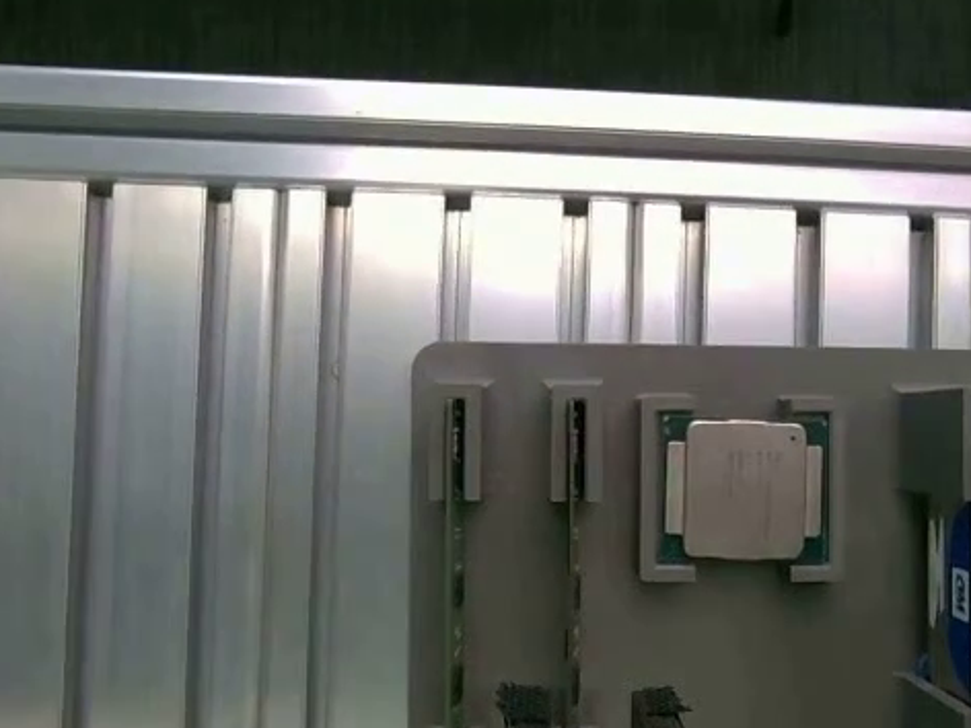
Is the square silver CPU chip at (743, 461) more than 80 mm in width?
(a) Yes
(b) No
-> b
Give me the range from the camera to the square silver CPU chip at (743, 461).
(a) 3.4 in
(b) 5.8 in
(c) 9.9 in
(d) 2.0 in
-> c
